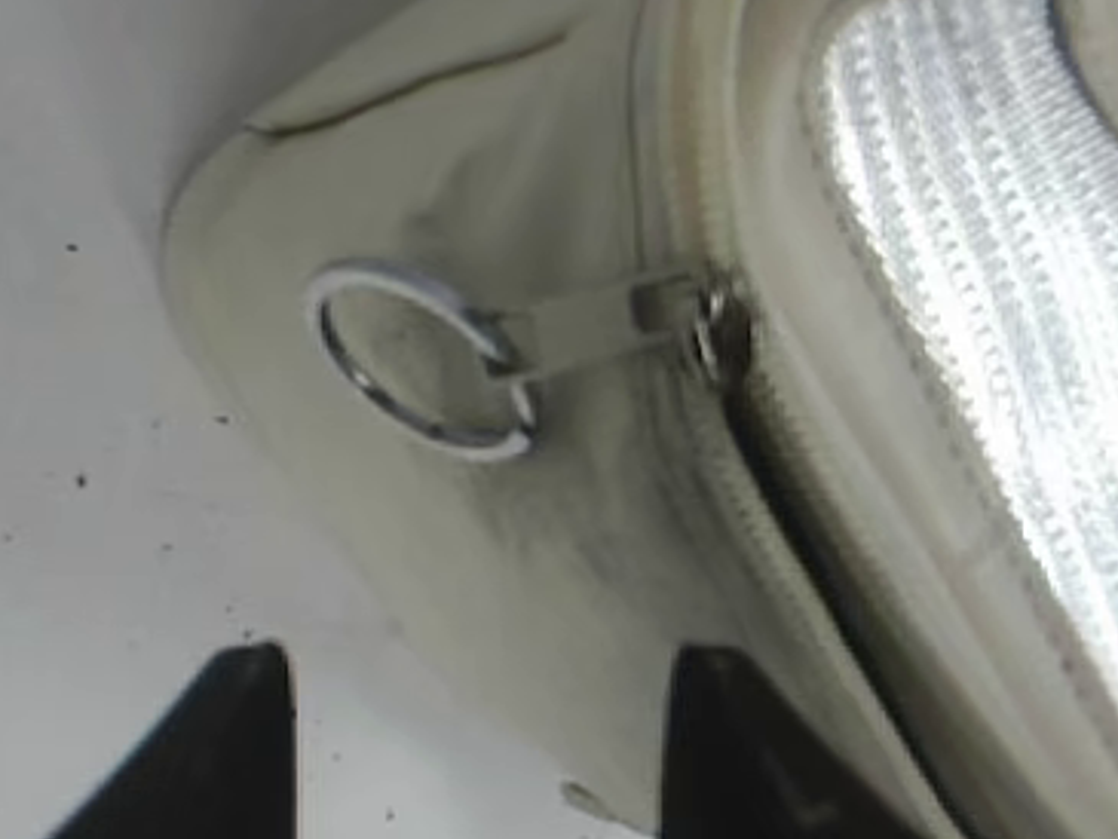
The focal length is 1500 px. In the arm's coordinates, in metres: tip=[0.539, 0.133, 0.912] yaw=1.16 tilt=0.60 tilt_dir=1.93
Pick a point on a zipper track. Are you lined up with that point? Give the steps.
Zipper track: pixel (770, 451)
Where the gripper would land, going straight down: (75, 590)
Error right in the image ~ 0.036 m
Error up in the image ~ 0.028 m
Image right, in the arm's axes = (cos(yaw), sin(yaw)) = (cos(1.16), sin(1.16)) = (0.399, 0.917)
Image up, in the arm's axes = (-sin(yaw), cos(yaw)) = (-0.917, 0.399)
Move = error right * image right + error up * image up = 0.036 * (0.399, 0.917) + 0.028 * (-0.917, 0.399) = (-0.011, 0.044) m
Target = tip + move = (0.539, 0.133) + (-0.011, 0.044) = (0.528, 0.177) m
Distance to move = sqrt((-0.011)**2 + 0.044**2) = 0.045 m
Lined up (within 0.02 m)? 0.045 >= 0.02, so no
